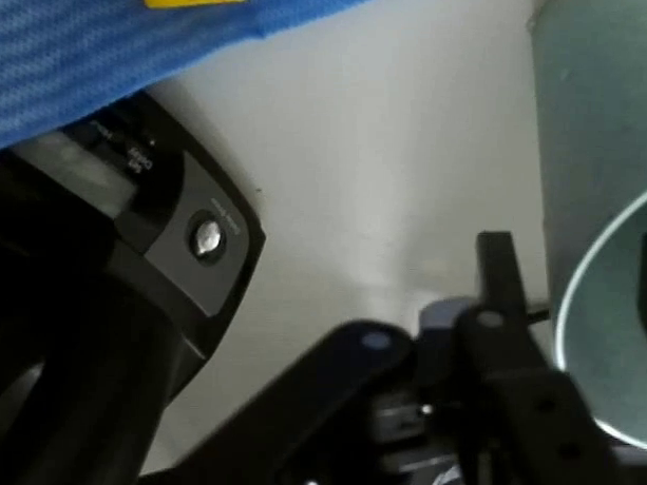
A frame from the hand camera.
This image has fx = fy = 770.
greater camera distance (the spot at [508, 199], the spot at [285, 395]):
The spot at [508, 199].
the spot at [349, 116] distance to camera:
0.265 meters.
range to the spot at [550, 31]:
0.216 meters.
